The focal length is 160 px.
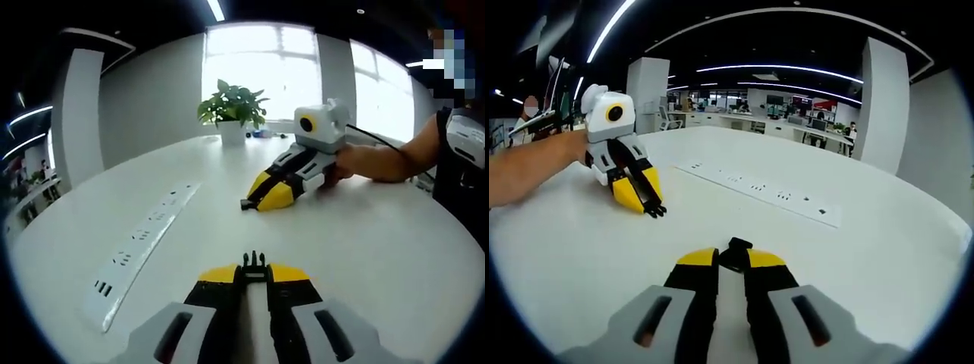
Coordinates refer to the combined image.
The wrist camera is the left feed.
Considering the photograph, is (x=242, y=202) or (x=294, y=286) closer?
(x=294, y=286)

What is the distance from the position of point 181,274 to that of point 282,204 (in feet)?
0.494

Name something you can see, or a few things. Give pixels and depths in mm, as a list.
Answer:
- white table (364,251): 131 mm
- long white power strip (140,251): 139 mm
- potted plant (233,114): 669 mm

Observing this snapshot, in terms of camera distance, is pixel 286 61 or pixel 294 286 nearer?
pixel 294 286

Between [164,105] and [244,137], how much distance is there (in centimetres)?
190.8

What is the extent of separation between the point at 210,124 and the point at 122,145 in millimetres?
1720

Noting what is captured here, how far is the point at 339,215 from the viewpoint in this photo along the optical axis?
0.198 m

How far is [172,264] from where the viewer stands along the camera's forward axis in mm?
130

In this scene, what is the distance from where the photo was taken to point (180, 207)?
0.229m

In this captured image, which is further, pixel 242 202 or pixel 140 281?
pixel 242 202

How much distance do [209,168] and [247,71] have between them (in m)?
2.191

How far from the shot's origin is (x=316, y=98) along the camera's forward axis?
1.938 metres

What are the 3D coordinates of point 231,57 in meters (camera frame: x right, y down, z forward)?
(-0.283, -1.949, 1.753)

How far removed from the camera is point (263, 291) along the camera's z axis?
0.352 feet

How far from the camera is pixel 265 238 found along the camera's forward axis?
0.167 m

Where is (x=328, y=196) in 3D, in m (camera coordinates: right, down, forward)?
(0.133, 0.011, 0.252)

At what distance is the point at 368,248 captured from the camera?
13.4 centimetres

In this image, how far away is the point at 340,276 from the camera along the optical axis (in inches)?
4.34
